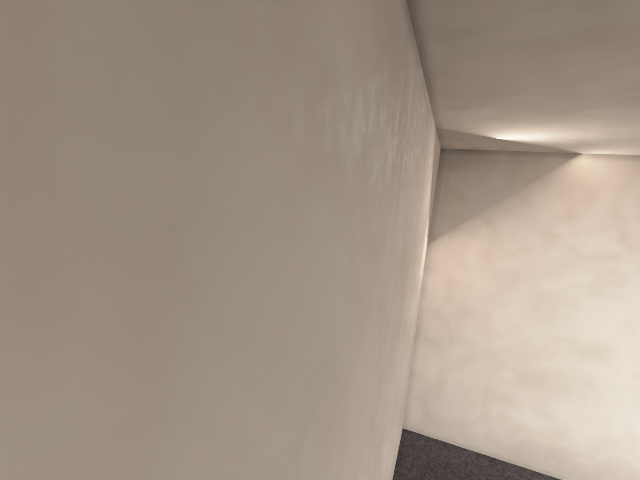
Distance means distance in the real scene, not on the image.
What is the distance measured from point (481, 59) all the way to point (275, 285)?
3.340ft

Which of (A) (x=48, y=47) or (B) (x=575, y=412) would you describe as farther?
(B) (x=575, y=412)

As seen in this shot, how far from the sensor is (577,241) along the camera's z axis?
2844mm

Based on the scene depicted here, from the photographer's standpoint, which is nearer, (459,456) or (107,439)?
(107,439)

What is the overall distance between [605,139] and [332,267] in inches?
97.15

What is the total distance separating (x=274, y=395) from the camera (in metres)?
0.339

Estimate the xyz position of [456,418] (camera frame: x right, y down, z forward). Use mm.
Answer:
(1412, 1847, 3430)

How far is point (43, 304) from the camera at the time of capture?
0.127 metres

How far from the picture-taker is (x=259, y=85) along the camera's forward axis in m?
0.241

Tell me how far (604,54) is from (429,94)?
591 mm

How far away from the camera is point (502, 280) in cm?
309.7

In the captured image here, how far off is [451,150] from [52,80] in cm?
335.5

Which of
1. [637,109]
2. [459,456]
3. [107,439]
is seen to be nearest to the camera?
[107,439]

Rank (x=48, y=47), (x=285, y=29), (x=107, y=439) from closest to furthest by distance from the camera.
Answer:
(x=48, y=47) < (x=107, y=439) < (x=285, y=29)

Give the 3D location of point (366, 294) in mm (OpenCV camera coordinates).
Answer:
(101, 118, 721)

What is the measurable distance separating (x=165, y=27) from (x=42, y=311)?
139 mm

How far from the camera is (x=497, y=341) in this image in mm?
3185

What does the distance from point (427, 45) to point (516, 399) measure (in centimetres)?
347.5

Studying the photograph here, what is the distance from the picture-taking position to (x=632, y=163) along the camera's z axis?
8.664 feet

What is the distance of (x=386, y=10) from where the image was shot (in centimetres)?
55.4

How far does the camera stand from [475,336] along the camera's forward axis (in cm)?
325.2

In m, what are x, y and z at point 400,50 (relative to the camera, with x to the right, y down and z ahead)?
(0.172, -0.406, 0.710)

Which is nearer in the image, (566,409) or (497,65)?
(497,65)
